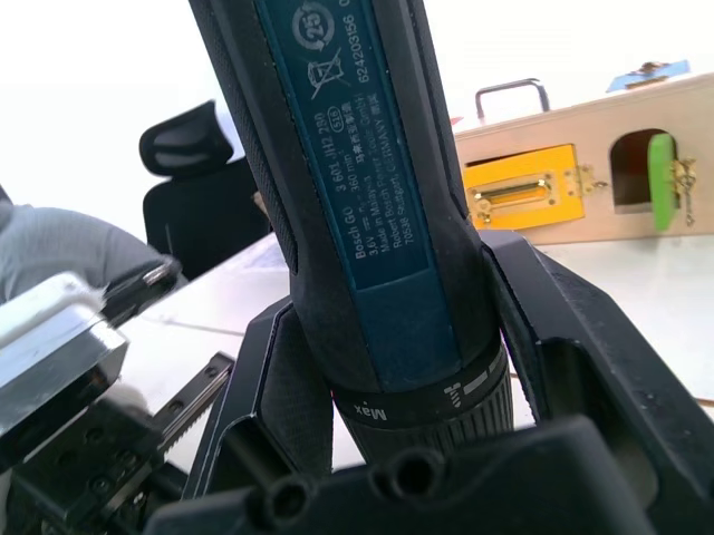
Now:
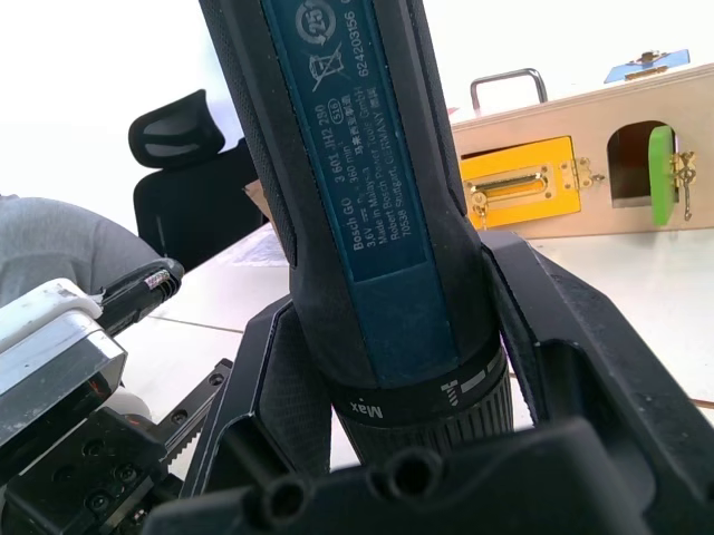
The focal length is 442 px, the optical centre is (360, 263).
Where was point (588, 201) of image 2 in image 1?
[591, 207]
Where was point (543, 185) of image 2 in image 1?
[547, 192]
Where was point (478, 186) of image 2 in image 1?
[482, 193]
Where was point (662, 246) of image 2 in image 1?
[664, 252]
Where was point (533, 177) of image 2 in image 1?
[537, 184]
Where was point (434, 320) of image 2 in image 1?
moved
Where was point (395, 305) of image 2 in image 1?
moved
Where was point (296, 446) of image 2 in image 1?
on the gripper
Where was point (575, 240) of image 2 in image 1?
[578, 246]
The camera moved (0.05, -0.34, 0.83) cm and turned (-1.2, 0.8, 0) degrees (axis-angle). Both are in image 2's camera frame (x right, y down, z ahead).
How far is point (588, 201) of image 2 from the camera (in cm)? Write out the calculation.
Same point in image 1: (591, 207)
Lens distortion: small
With the camera's turn undone = (591, 207) rotated by (1.2, -0.8, 0) degrees = (584, 198)
Shift in x = 584 - 588 = -4 px, too small to triangulate
Estimated depth ≈ 37.5 cm
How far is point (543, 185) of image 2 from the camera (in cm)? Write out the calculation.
Same point in image 1: (547, 192)
Lens distortion: small
With the camera's turn undone = (547, 192) rotated by (1.2, -0.8, 0) degrees = (540, 183)
Shift in x = 540 - 543 = -3 px, too small to triangulate
Estimated depth ≈ 37.5 cm
